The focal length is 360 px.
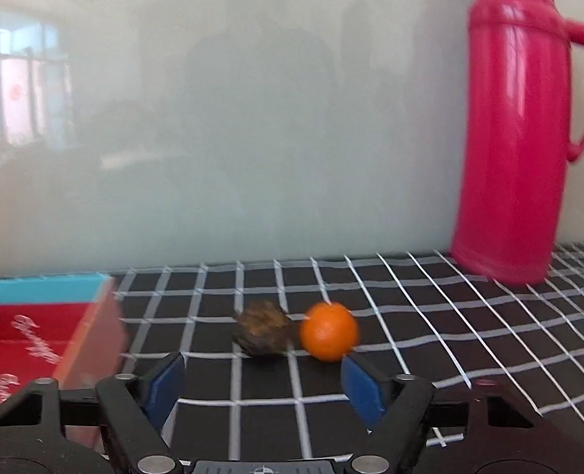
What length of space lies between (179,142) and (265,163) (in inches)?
3.86

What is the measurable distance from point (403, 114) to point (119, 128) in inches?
12.76

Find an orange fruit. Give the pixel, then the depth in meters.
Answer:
[329,331], 0.231 meters

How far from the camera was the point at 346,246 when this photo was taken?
17.37 inches

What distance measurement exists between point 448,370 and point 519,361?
0.222 feet

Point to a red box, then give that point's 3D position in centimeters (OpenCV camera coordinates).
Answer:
(20, 340), at (-22.6, 8.2, 23.3)

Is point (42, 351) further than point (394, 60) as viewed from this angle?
No

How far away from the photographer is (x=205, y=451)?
167 millimetres

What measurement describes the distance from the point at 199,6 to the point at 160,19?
0.146 ft

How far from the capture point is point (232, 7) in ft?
1.100

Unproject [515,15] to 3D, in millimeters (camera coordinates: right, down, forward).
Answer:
(229, -228, 264)

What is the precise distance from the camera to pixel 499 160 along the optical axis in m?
0.332

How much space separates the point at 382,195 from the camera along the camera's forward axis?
1.399 feet

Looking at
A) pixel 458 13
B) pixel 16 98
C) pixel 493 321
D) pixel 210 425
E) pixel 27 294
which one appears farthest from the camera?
pixel 458 13

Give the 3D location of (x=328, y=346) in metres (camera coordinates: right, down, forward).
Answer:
(0.024, 0.071, 0.229)

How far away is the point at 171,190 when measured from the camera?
39.5 centimetres

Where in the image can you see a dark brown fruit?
[262,328]

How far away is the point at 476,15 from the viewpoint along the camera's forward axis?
0.987 ft

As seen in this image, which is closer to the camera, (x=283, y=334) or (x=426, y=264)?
(x=283, y=334)

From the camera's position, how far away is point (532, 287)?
1.112 feet
